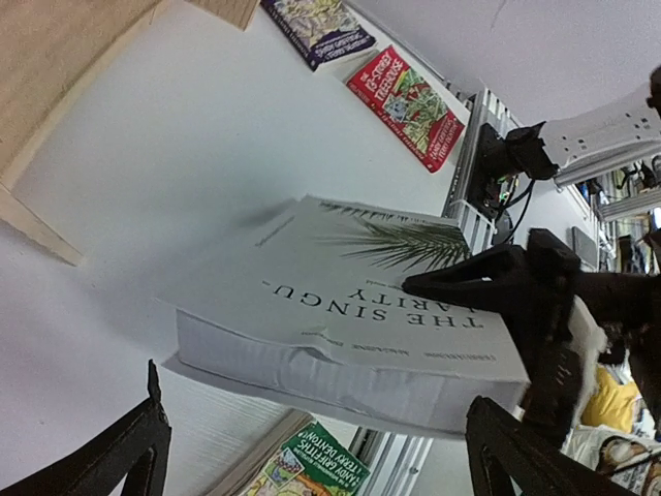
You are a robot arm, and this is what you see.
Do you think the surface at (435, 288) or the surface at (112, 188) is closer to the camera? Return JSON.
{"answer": "surface at (435, 288)"}

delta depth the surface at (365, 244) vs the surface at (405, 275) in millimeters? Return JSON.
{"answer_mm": 37}

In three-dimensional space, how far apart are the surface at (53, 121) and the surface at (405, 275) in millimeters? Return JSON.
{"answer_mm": 224}

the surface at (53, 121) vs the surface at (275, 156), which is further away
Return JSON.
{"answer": "surface at (275, 156)"}

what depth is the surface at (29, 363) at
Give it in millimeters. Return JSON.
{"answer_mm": 255}

